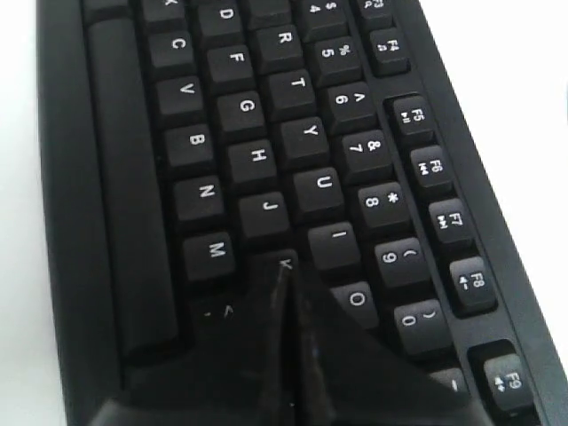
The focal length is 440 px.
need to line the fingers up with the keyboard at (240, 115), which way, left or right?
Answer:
left
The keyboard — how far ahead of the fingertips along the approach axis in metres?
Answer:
0.046
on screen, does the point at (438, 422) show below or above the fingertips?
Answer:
below
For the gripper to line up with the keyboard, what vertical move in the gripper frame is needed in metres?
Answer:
up: 0.047
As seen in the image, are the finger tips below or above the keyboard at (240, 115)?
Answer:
below
